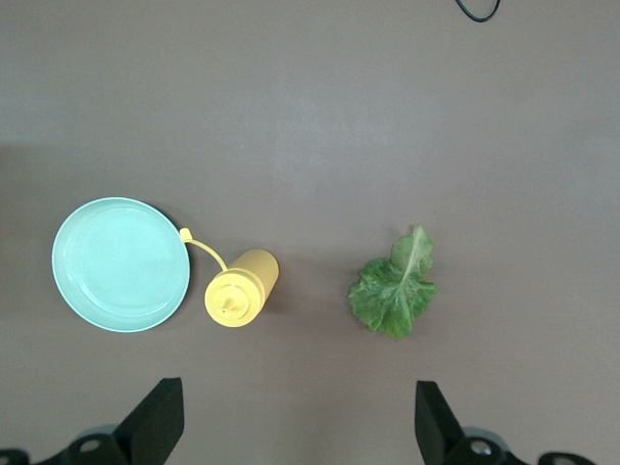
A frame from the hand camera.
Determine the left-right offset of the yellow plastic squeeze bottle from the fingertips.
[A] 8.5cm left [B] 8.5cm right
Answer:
A
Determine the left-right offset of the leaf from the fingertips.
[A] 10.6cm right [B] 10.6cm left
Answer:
A
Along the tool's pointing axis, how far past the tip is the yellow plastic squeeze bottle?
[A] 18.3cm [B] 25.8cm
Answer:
B
